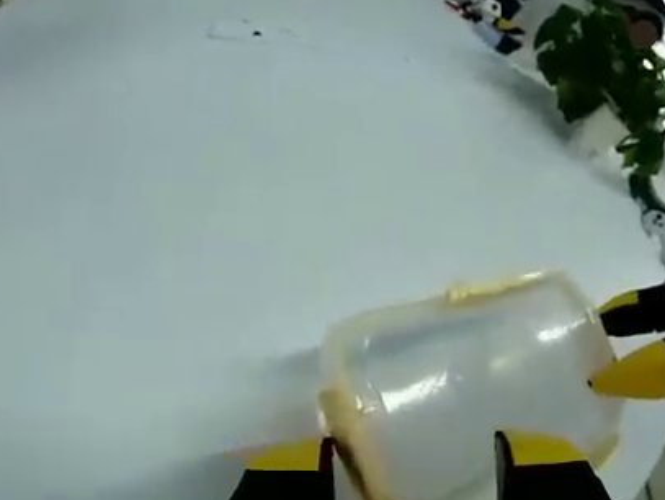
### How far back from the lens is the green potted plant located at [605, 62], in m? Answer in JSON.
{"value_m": 0.373}

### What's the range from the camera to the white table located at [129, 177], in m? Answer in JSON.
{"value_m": 0.201}

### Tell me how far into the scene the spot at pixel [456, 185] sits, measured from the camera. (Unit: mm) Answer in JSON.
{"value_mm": 306}

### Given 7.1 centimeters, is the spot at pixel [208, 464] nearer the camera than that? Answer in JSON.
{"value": false}

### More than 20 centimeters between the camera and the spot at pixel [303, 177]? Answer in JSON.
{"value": true}

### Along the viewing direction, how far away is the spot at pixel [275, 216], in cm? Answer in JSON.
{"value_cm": 22.2}

